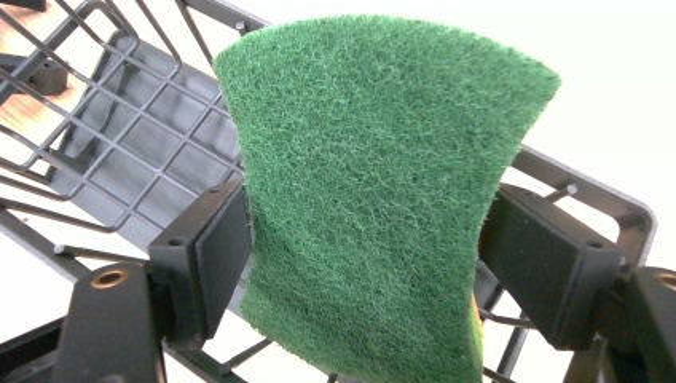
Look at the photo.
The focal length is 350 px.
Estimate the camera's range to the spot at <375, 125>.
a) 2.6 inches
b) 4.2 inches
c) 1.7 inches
a
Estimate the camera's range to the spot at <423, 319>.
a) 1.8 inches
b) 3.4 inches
b
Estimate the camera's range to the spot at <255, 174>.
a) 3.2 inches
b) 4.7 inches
a
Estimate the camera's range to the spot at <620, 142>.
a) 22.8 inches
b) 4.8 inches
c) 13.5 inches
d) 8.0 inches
d
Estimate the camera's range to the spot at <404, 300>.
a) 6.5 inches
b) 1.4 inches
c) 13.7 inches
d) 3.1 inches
d
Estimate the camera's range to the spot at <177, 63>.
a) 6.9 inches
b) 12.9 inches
a
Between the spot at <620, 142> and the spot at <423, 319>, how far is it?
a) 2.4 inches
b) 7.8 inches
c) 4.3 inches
b
